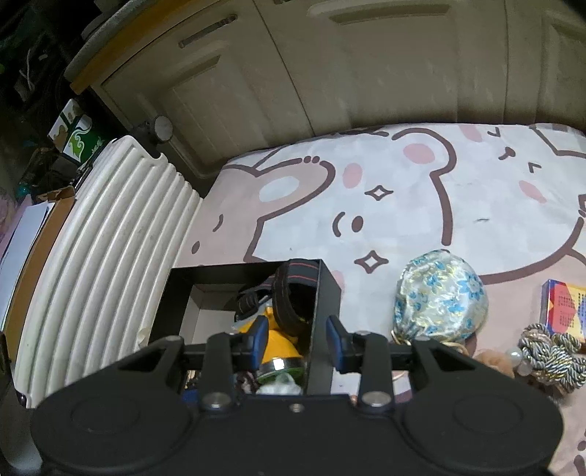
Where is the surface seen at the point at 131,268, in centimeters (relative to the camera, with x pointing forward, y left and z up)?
(34.4, 24.5, -2.2)

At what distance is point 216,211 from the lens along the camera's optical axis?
0.443 m

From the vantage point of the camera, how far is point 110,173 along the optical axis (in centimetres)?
30.2

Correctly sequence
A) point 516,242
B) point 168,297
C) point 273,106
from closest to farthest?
point 516,242 < point 168,297 < point 273,106

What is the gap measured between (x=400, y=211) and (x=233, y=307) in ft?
0.766

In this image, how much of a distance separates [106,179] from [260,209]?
9.27 inches

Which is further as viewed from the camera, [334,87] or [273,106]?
[273,106]

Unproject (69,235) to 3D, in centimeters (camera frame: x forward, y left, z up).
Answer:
(24.9, 28.6, 2.2)

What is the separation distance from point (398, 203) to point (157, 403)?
1.051 feet

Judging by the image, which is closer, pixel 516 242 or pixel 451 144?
pixel 516 242

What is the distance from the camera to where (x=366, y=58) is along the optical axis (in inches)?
12.09

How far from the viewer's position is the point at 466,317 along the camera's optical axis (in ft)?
0.650

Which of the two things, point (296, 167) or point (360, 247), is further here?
point (296, 167)

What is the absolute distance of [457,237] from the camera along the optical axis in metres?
0.263

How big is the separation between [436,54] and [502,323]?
14.04 inches

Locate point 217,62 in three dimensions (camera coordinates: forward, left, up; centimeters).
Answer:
(33.7, 12.7, 30.0)

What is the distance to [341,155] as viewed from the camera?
391 mm

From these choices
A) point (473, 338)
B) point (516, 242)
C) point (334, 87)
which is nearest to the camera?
point (473, 338)

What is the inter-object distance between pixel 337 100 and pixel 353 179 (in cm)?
14.3

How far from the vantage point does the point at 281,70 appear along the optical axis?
0.346 m

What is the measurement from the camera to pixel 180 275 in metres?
0.315

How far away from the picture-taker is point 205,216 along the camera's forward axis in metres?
0.452

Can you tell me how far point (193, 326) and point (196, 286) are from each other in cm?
5.3
